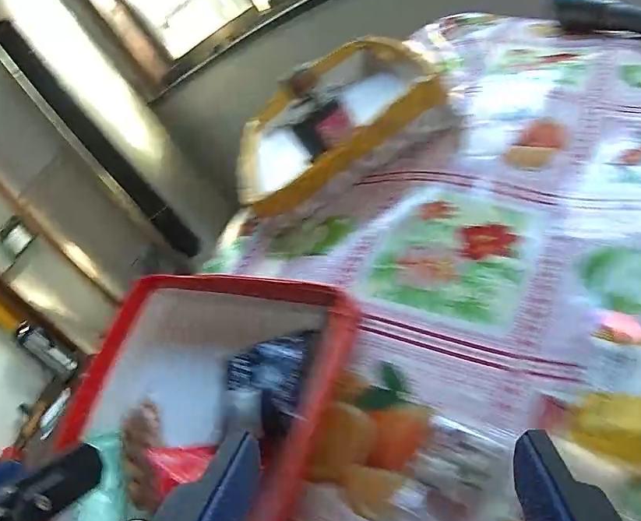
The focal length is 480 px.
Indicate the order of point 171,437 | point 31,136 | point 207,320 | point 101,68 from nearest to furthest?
point 171,437 < point 207,320 < point 101,68 < point 31,136

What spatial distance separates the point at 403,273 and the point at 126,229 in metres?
2.144

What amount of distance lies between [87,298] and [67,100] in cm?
87.0

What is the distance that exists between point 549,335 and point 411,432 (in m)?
0.087

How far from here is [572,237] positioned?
25.8cm

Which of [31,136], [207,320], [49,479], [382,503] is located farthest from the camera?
[31,136]

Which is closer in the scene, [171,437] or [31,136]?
[171,437]

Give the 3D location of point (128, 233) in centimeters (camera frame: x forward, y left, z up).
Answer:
(219.4, 92.7, 14.9)

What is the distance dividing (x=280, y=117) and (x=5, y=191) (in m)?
1.690

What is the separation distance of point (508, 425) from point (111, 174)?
192.0 cm

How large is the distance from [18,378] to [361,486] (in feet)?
6.835

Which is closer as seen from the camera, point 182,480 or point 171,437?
point 182,480

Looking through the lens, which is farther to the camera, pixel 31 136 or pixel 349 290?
pixel 31 136

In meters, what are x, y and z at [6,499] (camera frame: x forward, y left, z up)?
(0.111, 0.100, -0.068)

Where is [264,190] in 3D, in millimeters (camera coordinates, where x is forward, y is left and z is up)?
(446, 53, 66)

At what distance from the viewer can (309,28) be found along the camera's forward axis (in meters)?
1.402

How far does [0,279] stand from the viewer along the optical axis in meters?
1.658

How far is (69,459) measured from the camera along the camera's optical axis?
0.146 m

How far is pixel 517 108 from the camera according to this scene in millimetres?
352

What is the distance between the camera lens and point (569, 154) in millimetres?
304

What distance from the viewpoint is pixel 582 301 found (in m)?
0.225

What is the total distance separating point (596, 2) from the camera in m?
0.401

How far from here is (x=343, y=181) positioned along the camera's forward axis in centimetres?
36.5
